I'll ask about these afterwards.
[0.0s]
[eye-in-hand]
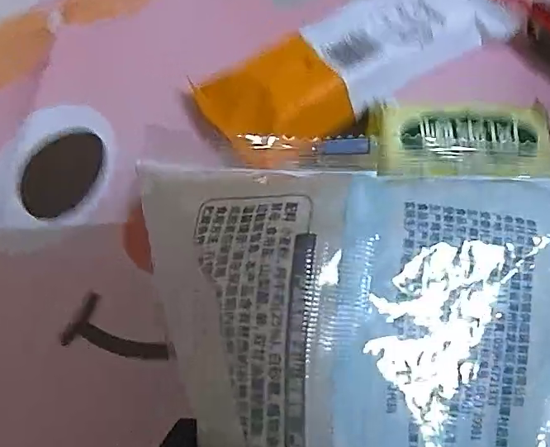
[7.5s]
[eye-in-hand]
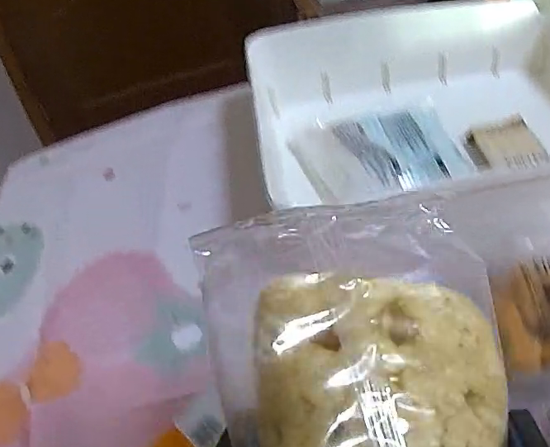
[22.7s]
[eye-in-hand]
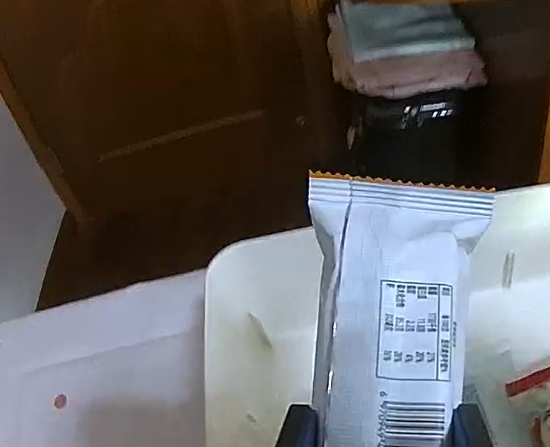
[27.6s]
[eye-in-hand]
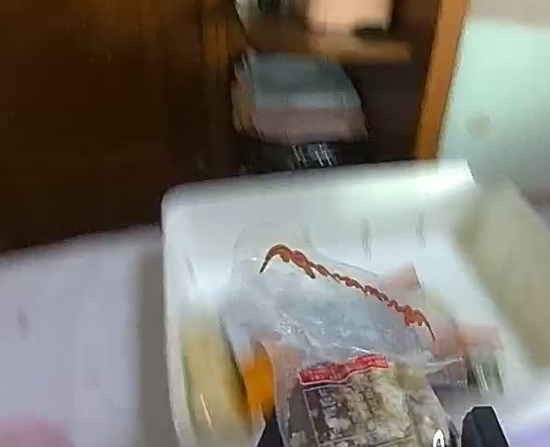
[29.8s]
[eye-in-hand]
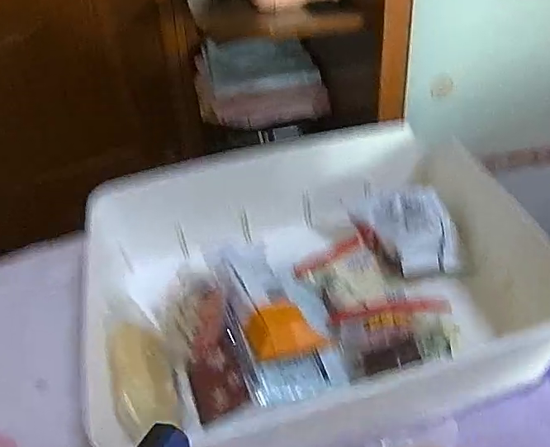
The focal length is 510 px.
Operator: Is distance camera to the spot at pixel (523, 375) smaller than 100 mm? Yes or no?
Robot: no
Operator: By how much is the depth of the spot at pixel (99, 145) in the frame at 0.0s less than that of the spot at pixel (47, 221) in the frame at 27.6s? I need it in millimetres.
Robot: 1444
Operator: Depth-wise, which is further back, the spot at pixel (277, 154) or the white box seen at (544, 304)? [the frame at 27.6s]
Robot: spot at pixel (277, 154)
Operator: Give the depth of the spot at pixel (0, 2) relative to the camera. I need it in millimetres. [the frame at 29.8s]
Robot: 1176
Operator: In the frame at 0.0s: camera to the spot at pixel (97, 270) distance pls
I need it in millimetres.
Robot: 175
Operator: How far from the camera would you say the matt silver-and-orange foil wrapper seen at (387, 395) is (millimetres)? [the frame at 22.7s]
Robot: 106
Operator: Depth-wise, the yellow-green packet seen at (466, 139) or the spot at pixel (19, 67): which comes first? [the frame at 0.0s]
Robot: yellow-green packet seen at (466, 139)
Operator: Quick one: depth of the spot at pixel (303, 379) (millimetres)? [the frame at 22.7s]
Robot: 320
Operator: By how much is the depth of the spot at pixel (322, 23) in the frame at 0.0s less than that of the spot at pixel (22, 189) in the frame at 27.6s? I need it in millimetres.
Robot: 1376
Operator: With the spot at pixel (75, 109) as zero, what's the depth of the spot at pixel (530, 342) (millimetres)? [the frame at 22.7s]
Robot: -1105
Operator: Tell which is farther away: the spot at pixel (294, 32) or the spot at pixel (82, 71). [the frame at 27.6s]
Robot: spot at pixel (82, 71)
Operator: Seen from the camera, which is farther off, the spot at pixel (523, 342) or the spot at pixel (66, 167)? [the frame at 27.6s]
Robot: spot at pixel (66, 167)
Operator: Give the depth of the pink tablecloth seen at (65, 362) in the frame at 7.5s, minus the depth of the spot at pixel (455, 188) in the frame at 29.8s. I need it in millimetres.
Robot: -85
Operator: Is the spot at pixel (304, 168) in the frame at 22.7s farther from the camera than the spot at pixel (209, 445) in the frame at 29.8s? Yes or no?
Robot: yes
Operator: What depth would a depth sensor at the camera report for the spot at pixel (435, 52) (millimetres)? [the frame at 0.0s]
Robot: 180
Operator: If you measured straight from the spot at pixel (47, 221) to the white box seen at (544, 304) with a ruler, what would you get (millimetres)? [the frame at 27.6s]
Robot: 1618
